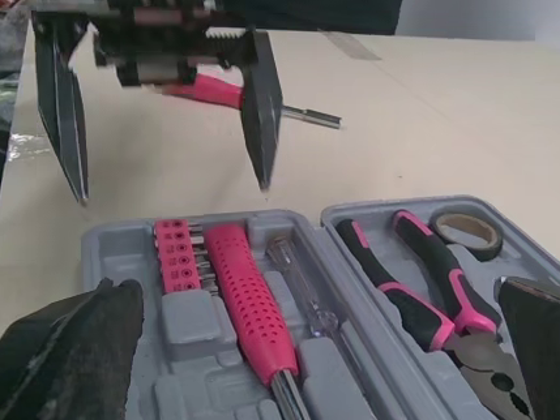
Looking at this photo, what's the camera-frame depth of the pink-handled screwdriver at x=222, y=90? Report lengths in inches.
Around 18.2 inches
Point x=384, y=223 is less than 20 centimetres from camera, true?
No
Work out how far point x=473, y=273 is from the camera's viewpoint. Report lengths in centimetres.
Around 27.6 centimetres
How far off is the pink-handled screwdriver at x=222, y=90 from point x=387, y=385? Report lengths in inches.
Around 12.9 inches
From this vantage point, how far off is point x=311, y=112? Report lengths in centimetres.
Around 46.6 centimetres
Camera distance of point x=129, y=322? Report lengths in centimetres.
Around 9.4 centimetres
